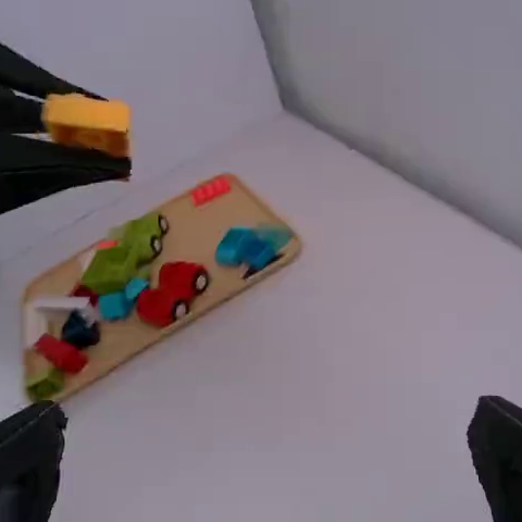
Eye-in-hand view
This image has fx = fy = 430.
<question>If a horizontal line swept up the image from its bottom edge, which would it touch first, the red car seen at (162, 305) or the yellow block seen at (77, 120)?
a. the red car
b. the yellow block</question>
<answer>a.</answer>
<question>If you push the red car seen at (162, 305) toward the centre of the photo, on which side of it are you, left or right?
a. right
b. left</question>
<answer>b.</answer>
<question>If a lamp at the camera lit two equally pale objects, which would get less light, the yellow block seen at (77, 120) or the red car seen at (162, 305)?
a. the yellow block
b. the red car</question>
<answer>b.</answer>
